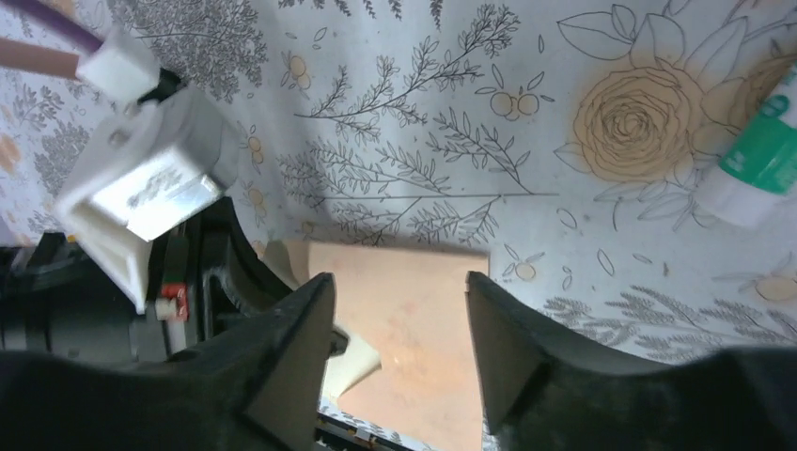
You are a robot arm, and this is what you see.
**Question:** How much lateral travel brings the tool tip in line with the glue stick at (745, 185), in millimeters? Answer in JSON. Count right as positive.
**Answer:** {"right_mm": 103}

